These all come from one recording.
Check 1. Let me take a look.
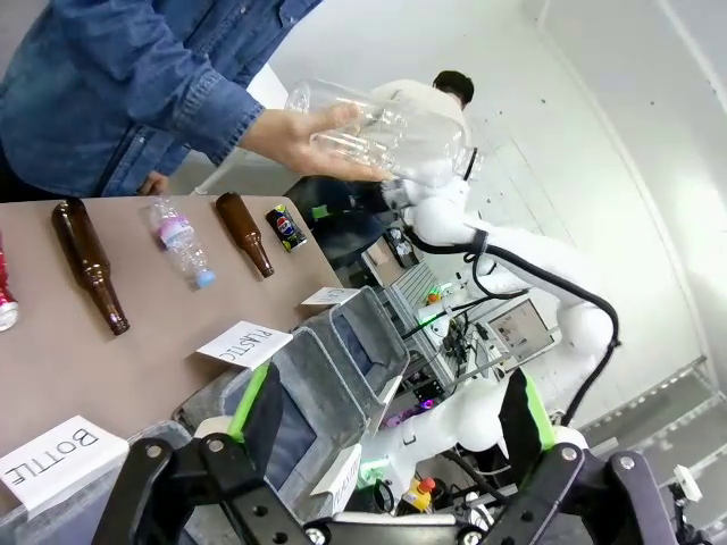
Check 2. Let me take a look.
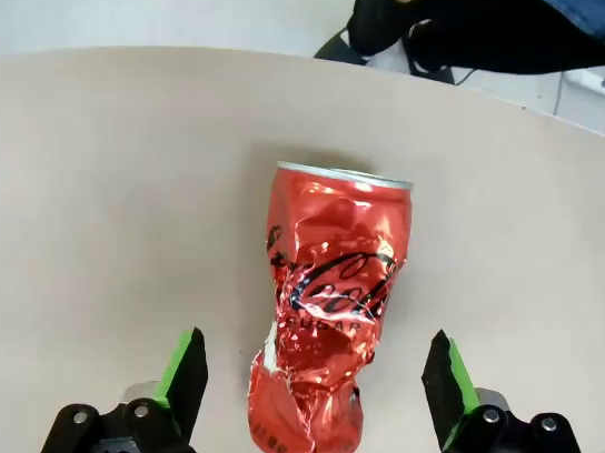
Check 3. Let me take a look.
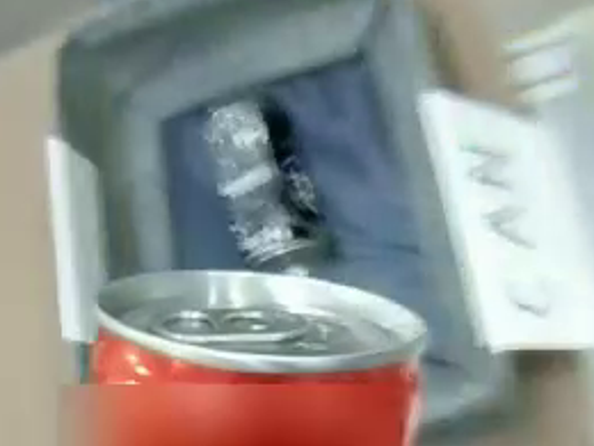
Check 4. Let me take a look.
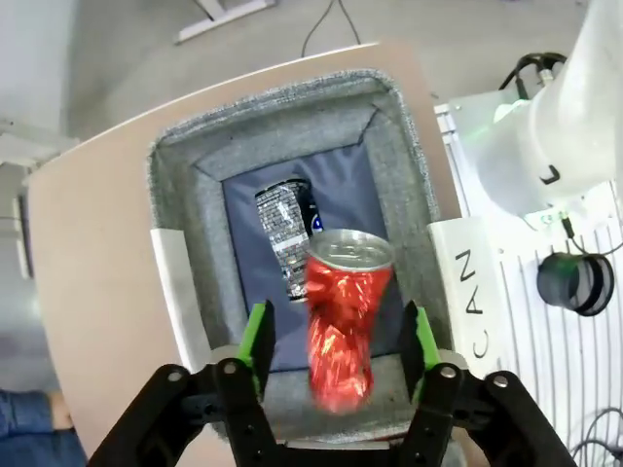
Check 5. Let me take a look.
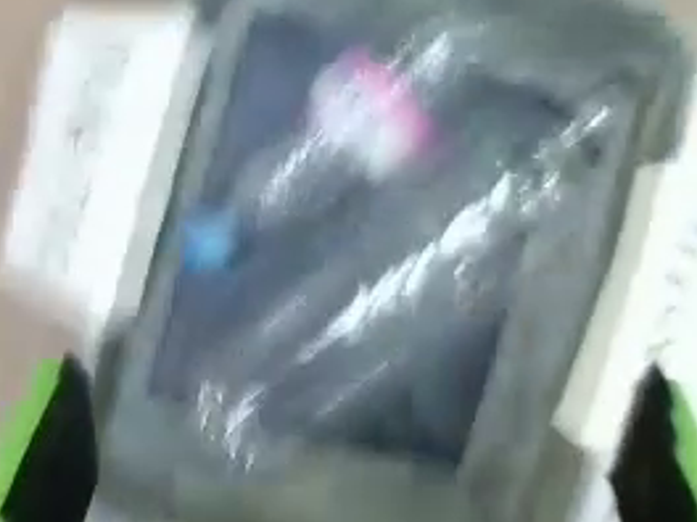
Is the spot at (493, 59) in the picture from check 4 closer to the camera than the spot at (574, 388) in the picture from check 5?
Nope
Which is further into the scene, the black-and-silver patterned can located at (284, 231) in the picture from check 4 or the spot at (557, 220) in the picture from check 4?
The spot at (557, 220) in the picture from check 4
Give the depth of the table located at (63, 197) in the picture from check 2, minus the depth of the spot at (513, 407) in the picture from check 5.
-313 millimeters
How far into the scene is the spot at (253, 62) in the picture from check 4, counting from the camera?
1305 millimeters
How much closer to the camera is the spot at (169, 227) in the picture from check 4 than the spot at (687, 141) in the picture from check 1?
1738 millimeters
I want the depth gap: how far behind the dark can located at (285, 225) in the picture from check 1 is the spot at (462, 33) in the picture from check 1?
1981 millimeters
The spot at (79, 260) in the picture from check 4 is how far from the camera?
414 millimeters
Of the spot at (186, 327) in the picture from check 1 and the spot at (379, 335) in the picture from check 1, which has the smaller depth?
The spot at (186, 327) in the picture from check 1
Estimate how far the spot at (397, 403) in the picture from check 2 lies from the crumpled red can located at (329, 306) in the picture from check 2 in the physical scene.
105 millimeters
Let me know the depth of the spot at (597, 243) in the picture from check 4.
415 millimeters
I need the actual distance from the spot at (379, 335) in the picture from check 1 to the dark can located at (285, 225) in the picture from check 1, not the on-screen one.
365 millimeters
